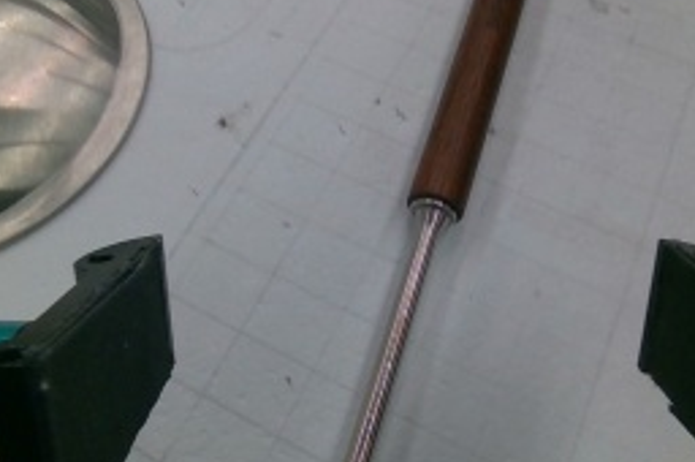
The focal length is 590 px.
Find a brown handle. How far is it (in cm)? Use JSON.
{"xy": [449, 158], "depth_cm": 17.4}
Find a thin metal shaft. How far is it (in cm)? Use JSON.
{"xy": [438, 216], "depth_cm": 17.2}
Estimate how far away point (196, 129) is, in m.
0.198
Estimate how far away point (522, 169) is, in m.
0.191
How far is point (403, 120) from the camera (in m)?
0.199
